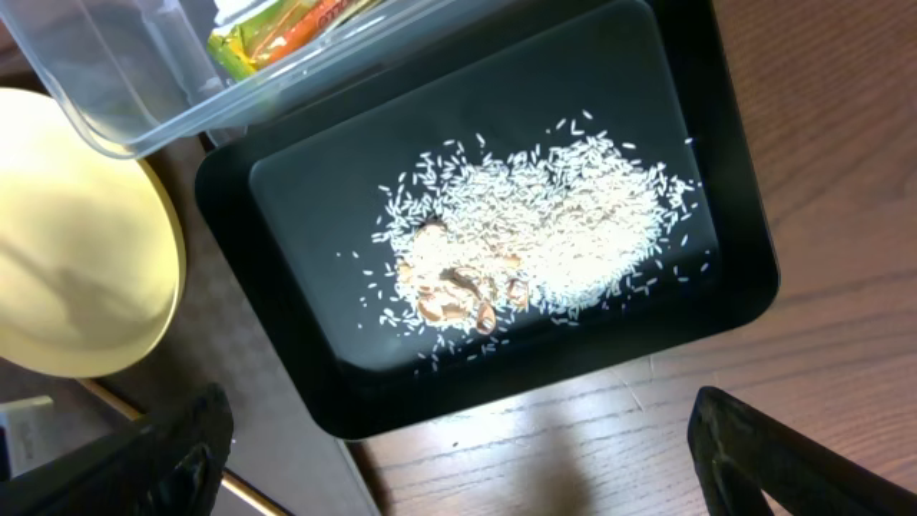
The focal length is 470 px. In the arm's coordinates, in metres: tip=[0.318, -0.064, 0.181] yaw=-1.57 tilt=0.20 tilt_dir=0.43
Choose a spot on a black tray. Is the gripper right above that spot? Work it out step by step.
Black tray: pixel (291, 201)
Spot straight below the gripper: (482, 237)
Gap right in the picture ≈ -0.117 m
Gap up in the picture ≈ 0.019 m
Picture right, in the arm's axes = (cos(yaw), sin(yaw)) = (cos(-1.57), sin(-1.57)) = (0.001, -1.000)
Picture up, in the arm's axes = (-sin(yaw), cos(yaw)) = (1.000, 0.001)
Move = gap right * picture right + gap up * picture up = -0.117 * (0.001, -1.000) + 0.019 * (1.000, 0.001) = (0.019, 0.117) m
Goal = tip + move = (0.318, -0.064) + (0.019, 0.117) = (0.337, 0.053) m
Length of the move = sqrt(0.019^2 + 0.117^2) = 0.119 m
Lined up (within 0.02 m)? 0.119 >= 0.02, so no
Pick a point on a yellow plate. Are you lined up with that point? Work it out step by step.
Yellow plate: pixel (90, 230)
Spot straight below the gripper: (482, 237)
Gap right in the picture ≈ -0.257 m
Gap up in the picture ≈ -0.002 m
Picture right, in the arm's axes = (cos(yaw), sin(yaw)) = (cos(-1.57), sin(-1.57)) = (0.001, -1.000)
Picture up, in the arm's axes = (-sin(yaw), cos(yaw)) = (1.000, 0.001)
Move = gap right * picture right + gap up * picture up = -0.257 * (0.001, -1.000) + (-0.002) * (1.000, 0.001) = (-0.002, 0.257) m
Goal = tip + move = (0.318, -0.064) + (-0.002, 0.257) = (0.316, 0.193) m
Length of the move = sqrt((-0.002)^2 + 0.257^2) = 0.257 m
Lined up (within 0.02 m)? 0.257 >= 0.02, so no
